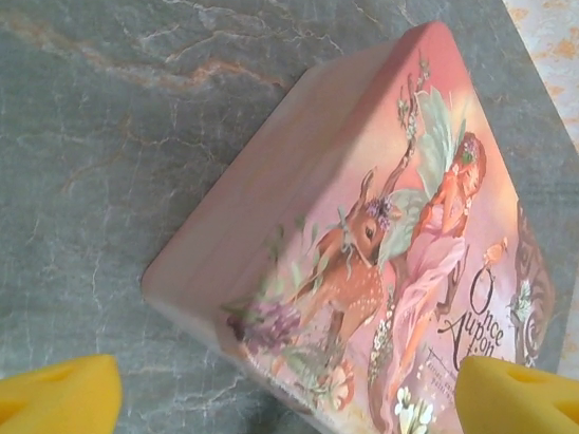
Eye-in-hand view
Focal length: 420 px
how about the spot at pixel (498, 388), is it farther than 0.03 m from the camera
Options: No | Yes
Yes
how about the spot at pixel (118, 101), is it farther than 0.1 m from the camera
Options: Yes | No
Yes
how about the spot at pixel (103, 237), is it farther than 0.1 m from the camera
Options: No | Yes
Yes
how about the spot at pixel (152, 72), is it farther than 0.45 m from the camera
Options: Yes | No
No
